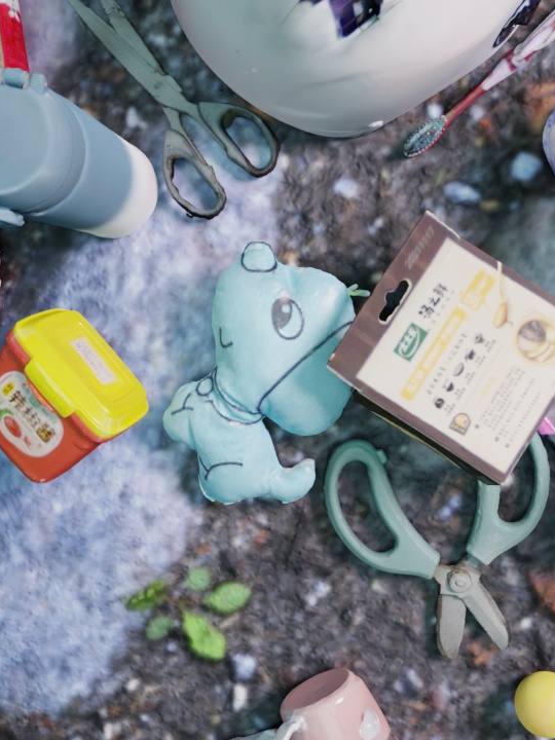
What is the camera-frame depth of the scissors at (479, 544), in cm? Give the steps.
Opposite edges: (323, 494), (549, 494)
Physical span parallel to the image plane ≈ 14.5 cm
Span in the image = 549 - 323 = 226 px
Focal length ≈ 940 px
Distance = focal length × physical span / span in the image = 940 × 14.5 / 226 = 60.3 cm
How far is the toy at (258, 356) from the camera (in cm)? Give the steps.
Opposite edges: (310, 267), (213, 502)
Physical span parallel to the image plane ≈ 16.0 cm
Span in the image = √((310 - 213)² + (502 - 267)²) = 254 px
Distance = focal length × physical span / span in the image = 940 × 16.0 / 254 = 59.2 cm
